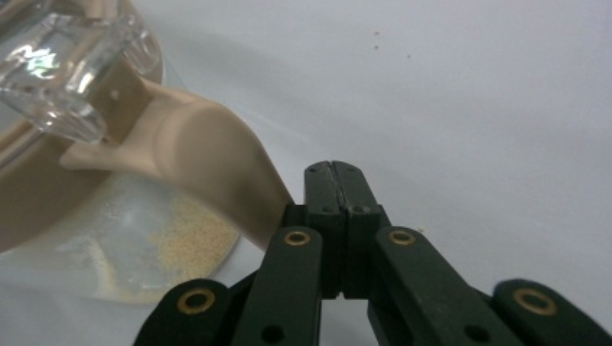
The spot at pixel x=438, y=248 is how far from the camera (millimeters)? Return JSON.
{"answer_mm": 122}

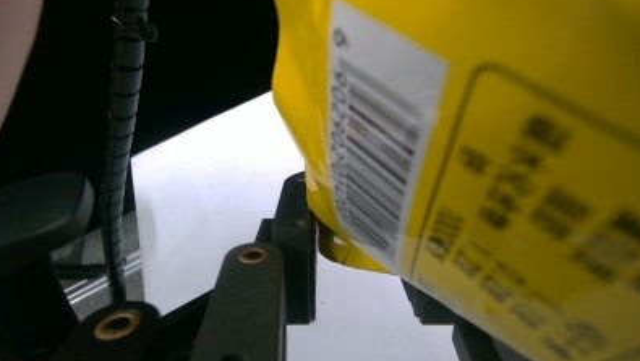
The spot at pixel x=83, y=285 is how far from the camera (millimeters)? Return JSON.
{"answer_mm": 1209}

